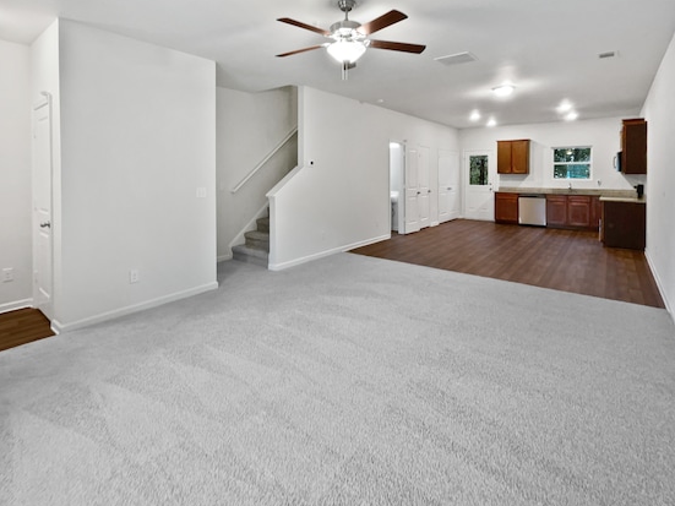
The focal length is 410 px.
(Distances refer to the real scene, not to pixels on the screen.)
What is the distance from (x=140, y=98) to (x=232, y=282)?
2270 millimetres

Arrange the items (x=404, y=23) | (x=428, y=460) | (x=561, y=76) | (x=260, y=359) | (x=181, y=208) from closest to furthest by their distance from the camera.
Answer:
(x=428, y=460) → (x=260, y=359) → (x=404, y=23) → (x=181, y=208) → (x=561, y=76)

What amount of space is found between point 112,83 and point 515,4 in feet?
11.4

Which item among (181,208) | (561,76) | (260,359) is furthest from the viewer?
(561,76)

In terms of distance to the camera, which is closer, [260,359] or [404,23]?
[260,359]

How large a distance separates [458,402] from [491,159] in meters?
10.0

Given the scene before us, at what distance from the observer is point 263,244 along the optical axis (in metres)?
6.31

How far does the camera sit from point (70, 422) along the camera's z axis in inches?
86.6

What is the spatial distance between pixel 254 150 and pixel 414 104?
3034 mm

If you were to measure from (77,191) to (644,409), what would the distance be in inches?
174

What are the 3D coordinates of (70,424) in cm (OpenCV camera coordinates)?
(-143, 92, 217)

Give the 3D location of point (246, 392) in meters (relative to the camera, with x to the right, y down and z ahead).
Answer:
(-0.56, 0.86, 2.52)

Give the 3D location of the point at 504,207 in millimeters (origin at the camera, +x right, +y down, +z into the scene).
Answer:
(4290, -1156, 10797)

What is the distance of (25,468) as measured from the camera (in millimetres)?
1835

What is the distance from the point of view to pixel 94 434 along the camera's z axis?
209 cm

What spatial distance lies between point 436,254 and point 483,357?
3958 millimetres

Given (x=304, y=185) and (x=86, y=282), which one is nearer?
(x=86, y=282)

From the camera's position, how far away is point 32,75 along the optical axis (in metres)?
3.99

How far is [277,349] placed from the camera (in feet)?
10.4

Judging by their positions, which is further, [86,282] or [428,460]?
[86,282]

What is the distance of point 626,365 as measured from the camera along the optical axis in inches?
113

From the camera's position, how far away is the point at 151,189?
164 inches

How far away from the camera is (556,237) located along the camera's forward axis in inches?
340
